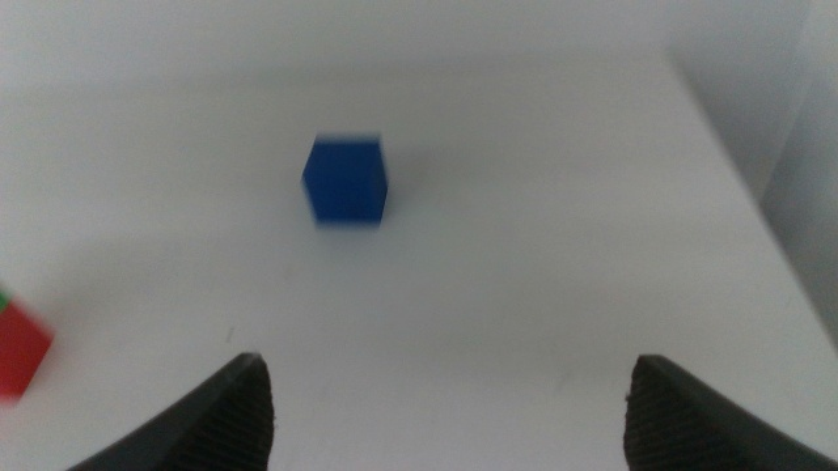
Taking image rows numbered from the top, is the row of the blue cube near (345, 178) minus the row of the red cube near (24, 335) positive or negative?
negative
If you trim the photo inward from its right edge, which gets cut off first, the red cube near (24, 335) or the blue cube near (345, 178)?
the blue cube
